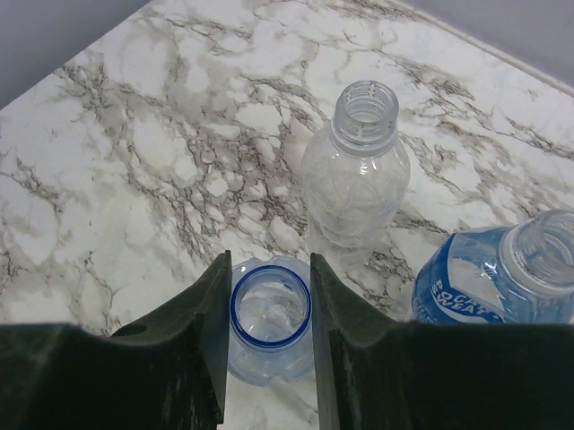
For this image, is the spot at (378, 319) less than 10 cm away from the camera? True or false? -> true
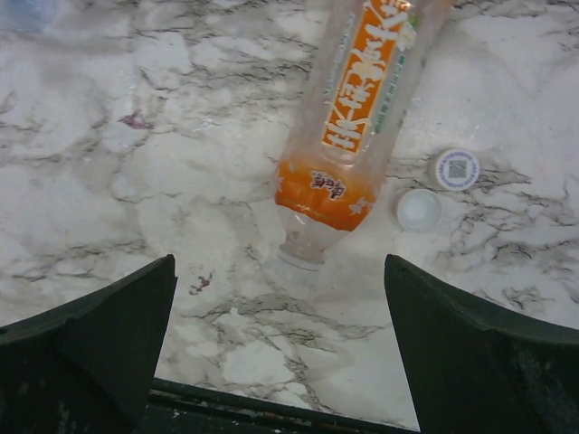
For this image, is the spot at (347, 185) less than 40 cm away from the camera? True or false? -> true
